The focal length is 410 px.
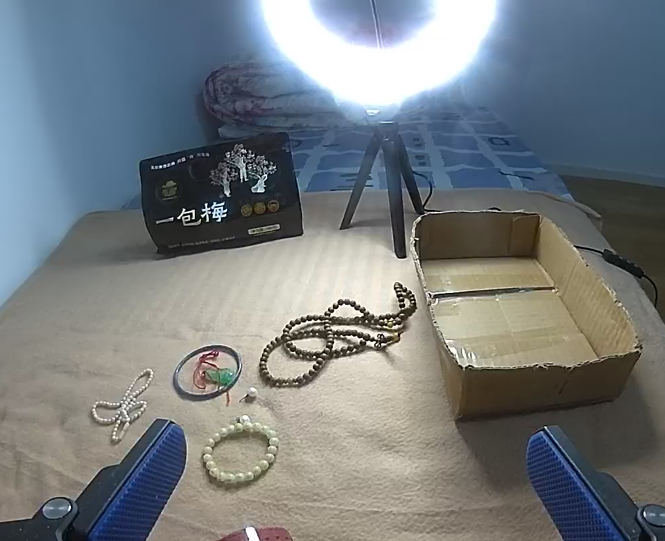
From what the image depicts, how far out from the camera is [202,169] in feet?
1.890

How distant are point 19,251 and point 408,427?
2.407ft

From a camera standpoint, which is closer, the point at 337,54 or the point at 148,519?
the point at 148,519

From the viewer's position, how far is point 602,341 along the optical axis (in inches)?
12.86

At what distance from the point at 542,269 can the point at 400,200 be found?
0.678 feet

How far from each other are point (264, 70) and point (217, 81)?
0.154 m

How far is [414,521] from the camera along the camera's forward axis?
0.240 m

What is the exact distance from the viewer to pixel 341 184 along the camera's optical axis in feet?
2.710

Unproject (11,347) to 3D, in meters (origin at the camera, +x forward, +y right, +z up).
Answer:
(0.448, -0.460, -0.097)

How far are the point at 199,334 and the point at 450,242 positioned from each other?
1.042ft

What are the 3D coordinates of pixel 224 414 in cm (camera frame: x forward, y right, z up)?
(34.0, -9.6, -12.5)

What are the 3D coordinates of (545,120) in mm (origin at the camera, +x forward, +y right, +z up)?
(1592, 941, 694)

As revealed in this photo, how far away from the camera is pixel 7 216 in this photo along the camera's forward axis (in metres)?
0.576

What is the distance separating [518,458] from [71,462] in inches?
15.36

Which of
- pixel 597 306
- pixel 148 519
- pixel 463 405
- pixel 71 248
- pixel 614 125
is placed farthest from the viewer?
pixel 614 125

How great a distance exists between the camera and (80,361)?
41.7cm

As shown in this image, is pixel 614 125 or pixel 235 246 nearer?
pixel 235 246

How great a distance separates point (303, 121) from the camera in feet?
4.159

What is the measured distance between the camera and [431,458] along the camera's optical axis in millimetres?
283

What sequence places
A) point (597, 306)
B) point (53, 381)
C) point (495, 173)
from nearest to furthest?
point (597, 306)
point (53, 381)
point (495, 173)

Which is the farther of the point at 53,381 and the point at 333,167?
the point at 333,167

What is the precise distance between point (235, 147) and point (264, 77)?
767mm

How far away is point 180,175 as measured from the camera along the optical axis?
1.887 ft
